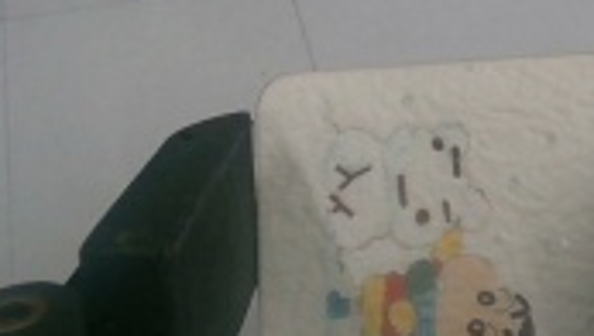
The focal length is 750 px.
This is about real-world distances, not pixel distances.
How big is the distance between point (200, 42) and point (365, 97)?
0.525ft

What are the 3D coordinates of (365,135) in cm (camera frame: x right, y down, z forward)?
(0.8, -0.4, 8.9)

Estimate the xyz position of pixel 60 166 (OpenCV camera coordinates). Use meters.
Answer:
(-0.065, -0.001, 0.220)

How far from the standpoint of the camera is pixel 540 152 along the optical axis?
86 millimetres

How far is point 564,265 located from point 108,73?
0.182 meters

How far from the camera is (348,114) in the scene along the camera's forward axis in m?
0.090

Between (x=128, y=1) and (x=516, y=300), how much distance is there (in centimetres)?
19.9

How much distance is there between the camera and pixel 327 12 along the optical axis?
24.9 cm

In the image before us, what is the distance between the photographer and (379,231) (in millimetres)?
86

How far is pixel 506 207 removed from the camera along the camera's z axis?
85 millimetres

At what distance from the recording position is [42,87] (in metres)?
0.234

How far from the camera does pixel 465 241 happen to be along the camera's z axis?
84 mm

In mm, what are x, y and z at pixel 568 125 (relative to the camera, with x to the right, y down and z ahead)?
(33, -5, 86)

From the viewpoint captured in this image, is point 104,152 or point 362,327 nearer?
point 362,327

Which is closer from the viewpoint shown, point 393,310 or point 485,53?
point 393,310

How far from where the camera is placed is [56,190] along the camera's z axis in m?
0.217

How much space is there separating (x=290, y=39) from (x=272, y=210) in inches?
6.28

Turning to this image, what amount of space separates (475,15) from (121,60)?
0.383 feet

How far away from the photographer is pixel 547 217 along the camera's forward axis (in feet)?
0.274

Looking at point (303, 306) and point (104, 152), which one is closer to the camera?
point (303, 306)
